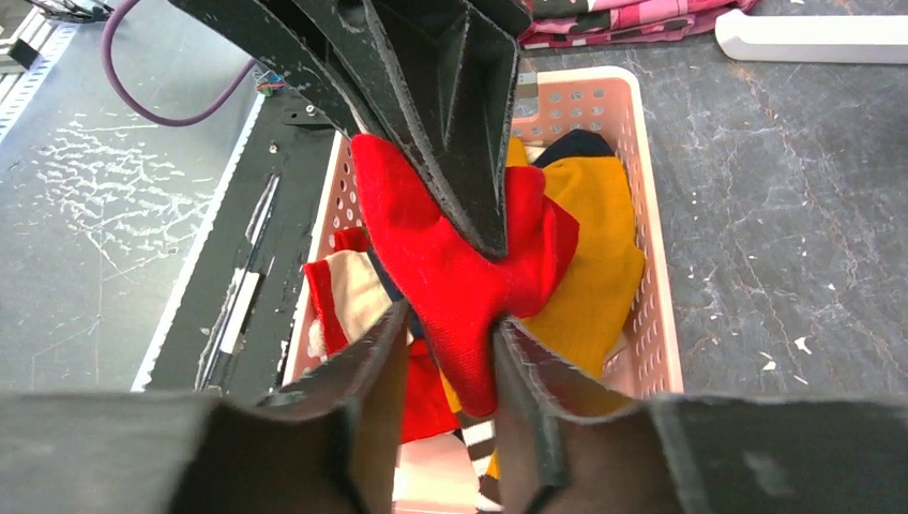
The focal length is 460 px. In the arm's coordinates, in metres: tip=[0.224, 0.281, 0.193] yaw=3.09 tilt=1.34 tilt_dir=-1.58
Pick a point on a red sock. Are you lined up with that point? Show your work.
Red sock: pixel (450, 267)
Spot straight below the gripper: (446, 310)
Gap right in the picture ≈ 0.005 m
Gap up in the picture ≈ 0.004 m
Picture right, in the arm's axes = (cos(yaw), sin(yaw)) = (cos(3.09), sin(3.09)) = (-0.999, 0.052)
Picture up, in the arm's axes = (-sin(yaw), cos(yaw)) = (-0.052, -0.999)
Move = gap right × picture right + gap up × picture up = 0.005 × (-0.999, 0.052) + 0.004 × (-0.052, -0.999) = (-0.005, -0.004) m
New position = tip + move = (0.224, 0.281) + (-0.005, -0.004) = (0.219, 0.277) m
Length of the move = √((-0.005)² + (-0.004)²) = 0.006 m
Lined up (within 0.02 m)? 0.006 < 0.02, so yes
